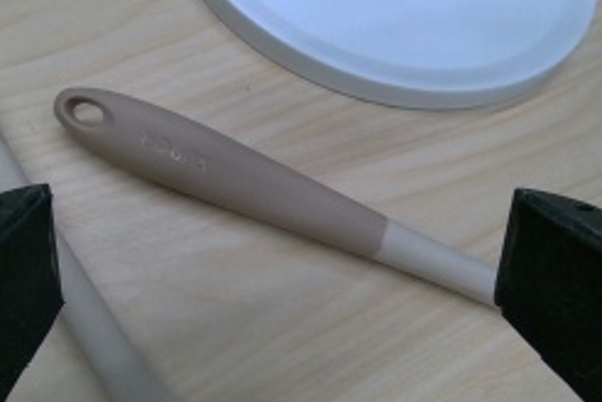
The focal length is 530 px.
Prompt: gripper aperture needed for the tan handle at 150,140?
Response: 2.1 cm

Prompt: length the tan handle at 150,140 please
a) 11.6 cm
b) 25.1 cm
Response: a) 11.6 cm

